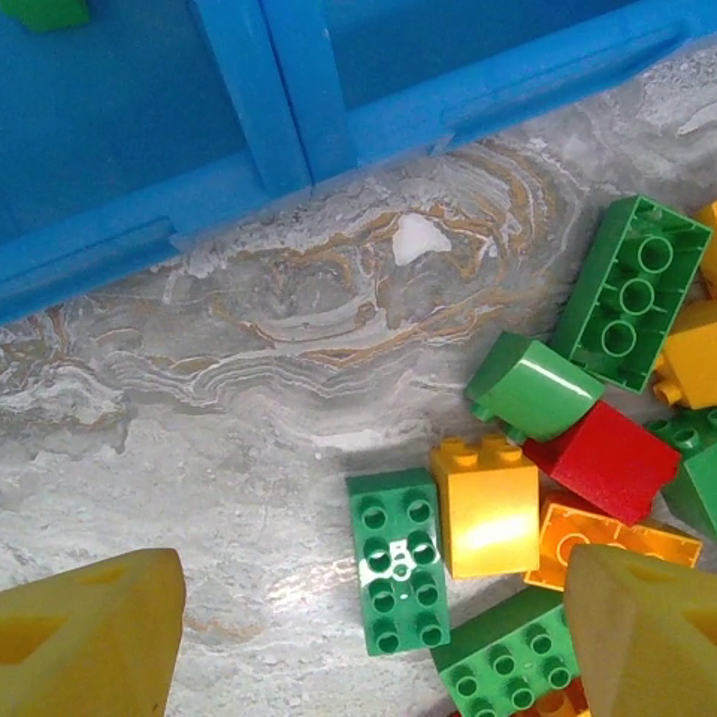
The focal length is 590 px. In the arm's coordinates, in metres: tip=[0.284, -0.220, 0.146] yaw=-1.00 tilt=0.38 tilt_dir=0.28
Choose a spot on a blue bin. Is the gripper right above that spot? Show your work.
Blue bin: at (277, 91)
Where the gripper would land: (334, 423)
Error right in the picture ≈ -0.015 m
Error up in the picture ≈ 0.091 m
Picture right, in the arm's axes = (cos(yaw), sin(yaw)) = (cos(-1.00), sin(-1.00)) = (0.540, -0.841)
Picture up, in the arm's axes = (-sin(yaw), cos(yaw)) = (0.841, 0.540)
Move = error right × picture right + error up × picture up = -0.015 × (0.540, -0.841) + 0.091 × (0.841, 0.540) = (0.068, 0.062) m
Target = tip + move = (0.284, -0.220) + (0.068, 0.062) = (0.352, -0.158) m
Distance to move = √(0.068² + 0.062²) = 0.092 m
Lined up (within 0.02 m)? 0.092 ≥ 0.02, so no
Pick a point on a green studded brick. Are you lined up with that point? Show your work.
Green studded brick: at (398, 556)
Where the gripper would land: (334, 423)
Error right in the picture ≈ 0.022 m
Error up in the picture ≈ -0.046 m
Picture right, in the arm's axes = (cos(yaw), sin(yaw)) = (cos(-1.00), sin(-1.00)) = (0.540, -0.841)
Picture up, in the arm's axes = (-sin(yaw), cos(yaw)) = (0.841, 0.540)
Move = error right × picture right + error up × picture up = 0.022 × (0.540, -0.841) + (-0.046) × (0.841, 0.540) = (-0.027, -0.043) m
Target = tip + move = (0.284, -0.220) + (-0.027, -0.043) = (0.257, -0.263) m
Distance to move = √((-0.027)² + (-0.043)²) = 0.051 m
Lined up (within 0.02 m)? 0.051 ≥ 0.02, so no
